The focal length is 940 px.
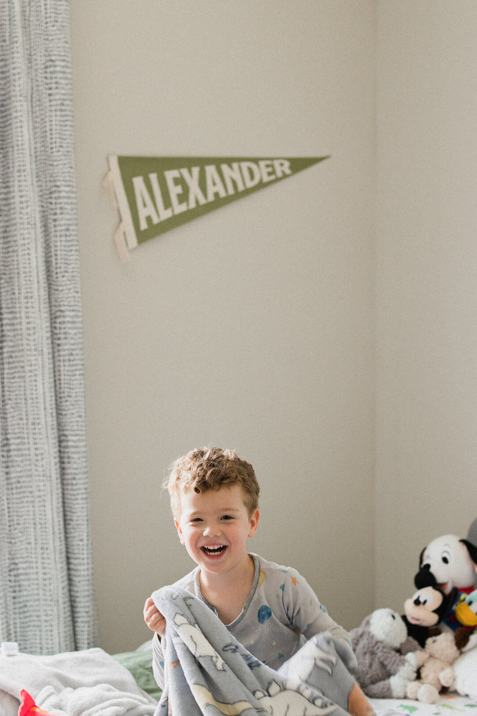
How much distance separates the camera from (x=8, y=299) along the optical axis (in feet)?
8.36

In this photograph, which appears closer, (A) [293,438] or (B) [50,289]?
(B) [50,289]

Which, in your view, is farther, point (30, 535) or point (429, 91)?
point (429, 91)

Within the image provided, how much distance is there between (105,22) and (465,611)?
195 cm

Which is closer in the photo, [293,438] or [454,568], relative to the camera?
[454,568]

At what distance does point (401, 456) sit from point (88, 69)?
5.26 ft

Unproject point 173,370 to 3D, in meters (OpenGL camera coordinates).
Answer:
(-0.20, -0.04, -2.92)

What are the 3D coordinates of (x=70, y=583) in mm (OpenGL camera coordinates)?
(-469, -631, -2600)

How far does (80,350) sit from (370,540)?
1327mm

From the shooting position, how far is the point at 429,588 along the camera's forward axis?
2.52m

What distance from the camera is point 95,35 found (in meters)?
2.78

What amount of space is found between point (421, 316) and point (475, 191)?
44cm

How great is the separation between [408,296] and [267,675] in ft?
6.21

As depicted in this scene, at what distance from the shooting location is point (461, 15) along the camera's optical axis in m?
2.95

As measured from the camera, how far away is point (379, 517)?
10.9 feet

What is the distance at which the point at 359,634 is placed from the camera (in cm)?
254

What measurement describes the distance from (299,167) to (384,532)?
4.21 ft

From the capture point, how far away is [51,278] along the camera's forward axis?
260 cm

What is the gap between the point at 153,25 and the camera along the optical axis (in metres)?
2.87

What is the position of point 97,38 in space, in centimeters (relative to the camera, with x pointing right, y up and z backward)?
(-41, 94, -278)

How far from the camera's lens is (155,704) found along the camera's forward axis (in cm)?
198
